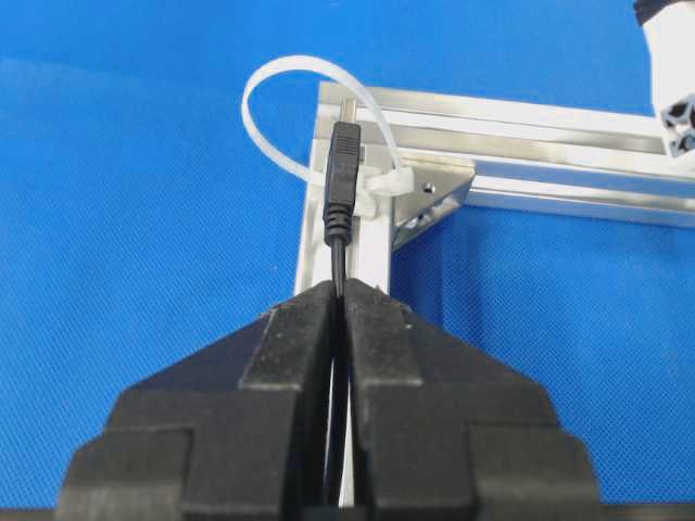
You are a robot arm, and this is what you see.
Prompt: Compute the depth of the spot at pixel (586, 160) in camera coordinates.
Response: 0.239 metres

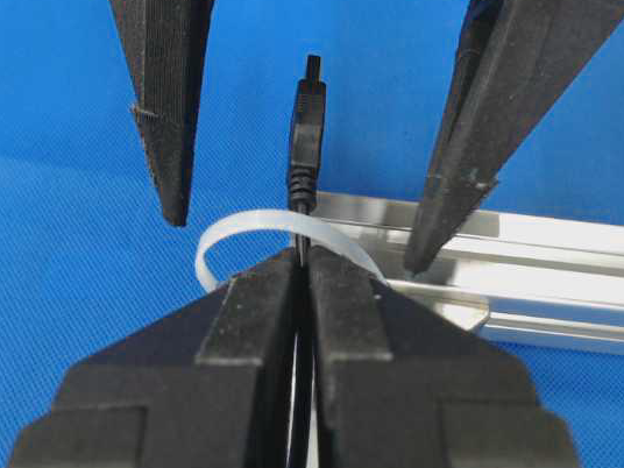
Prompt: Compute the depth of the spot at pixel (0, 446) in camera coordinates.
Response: 0.196 metres

